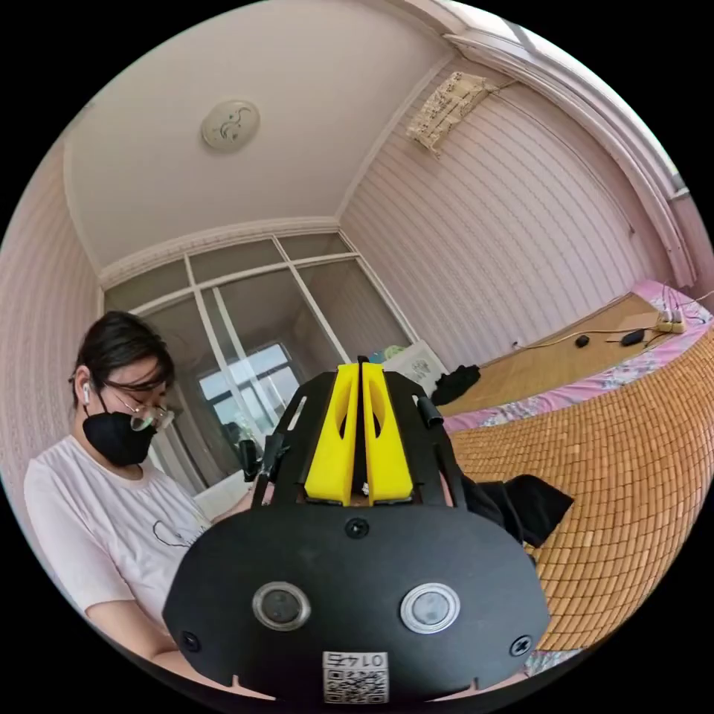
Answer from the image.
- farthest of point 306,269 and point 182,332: Point 306,269.
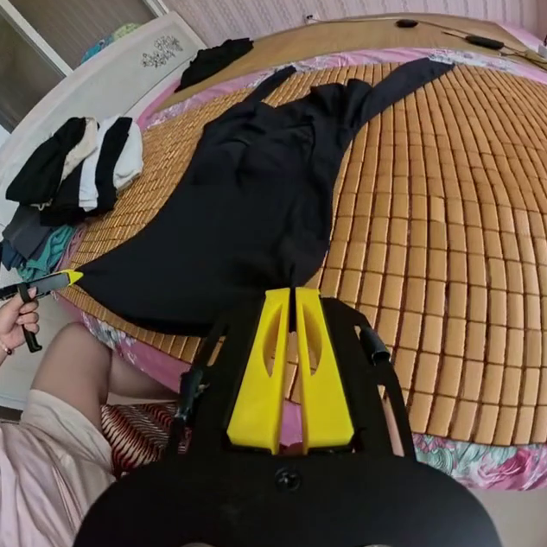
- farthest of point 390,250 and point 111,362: Point 111,362.
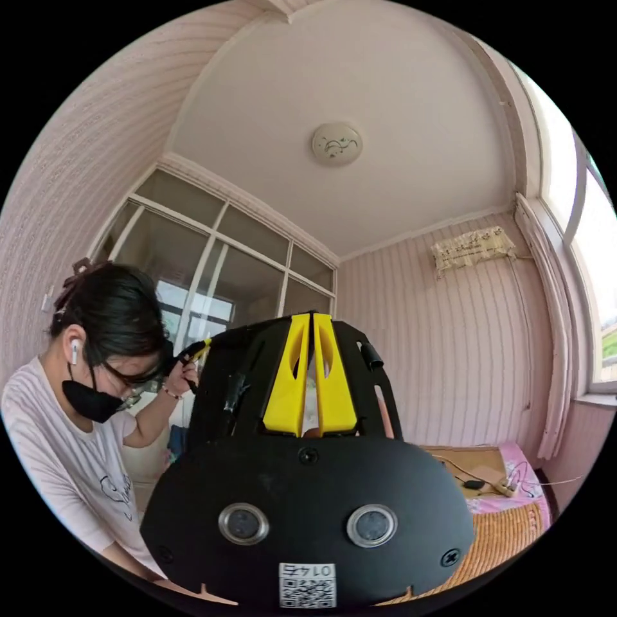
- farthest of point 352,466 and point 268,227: Point 268,227.
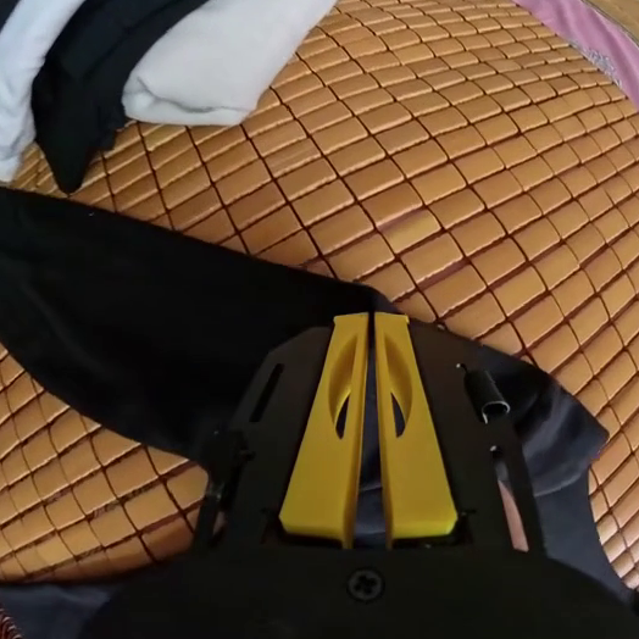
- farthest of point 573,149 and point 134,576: Point 573,149.
